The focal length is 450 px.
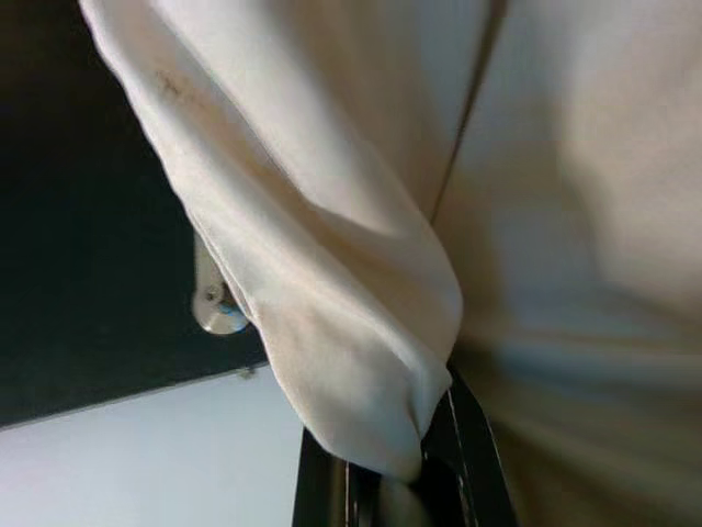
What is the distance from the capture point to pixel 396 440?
65 millimetres

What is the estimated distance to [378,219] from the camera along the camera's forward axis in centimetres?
6.8

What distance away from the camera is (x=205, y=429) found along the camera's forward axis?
1.546 ft

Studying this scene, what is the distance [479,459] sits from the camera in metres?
0.063

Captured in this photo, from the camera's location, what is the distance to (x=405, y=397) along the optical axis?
66mm

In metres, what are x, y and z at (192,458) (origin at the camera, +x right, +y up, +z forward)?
(-0.168, -0.202, 0.467)

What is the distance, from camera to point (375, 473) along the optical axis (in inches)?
2.52

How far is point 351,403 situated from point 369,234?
0.025 metres

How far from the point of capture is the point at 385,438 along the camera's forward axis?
0.212 ft

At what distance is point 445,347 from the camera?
0.245 ft

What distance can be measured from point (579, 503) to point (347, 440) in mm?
51

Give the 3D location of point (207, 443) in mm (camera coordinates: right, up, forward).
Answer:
(-153, -187, 470)

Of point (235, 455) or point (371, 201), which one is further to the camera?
point (235, 455)

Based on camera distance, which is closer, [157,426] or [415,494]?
[415,494]

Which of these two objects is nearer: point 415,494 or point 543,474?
point 415,494

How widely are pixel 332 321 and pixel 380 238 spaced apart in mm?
14

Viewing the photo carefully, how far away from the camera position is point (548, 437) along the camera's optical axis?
8.6 cm

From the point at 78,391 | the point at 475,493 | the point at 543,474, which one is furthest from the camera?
the point at 78,391

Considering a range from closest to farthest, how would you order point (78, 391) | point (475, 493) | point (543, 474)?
point (475, 493), point (543, 474), point (78, 391)

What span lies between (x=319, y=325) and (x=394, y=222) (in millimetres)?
19

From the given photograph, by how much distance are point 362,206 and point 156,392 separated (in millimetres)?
464

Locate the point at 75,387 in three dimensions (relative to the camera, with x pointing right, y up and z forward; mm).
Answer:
(-267, -118, 431)
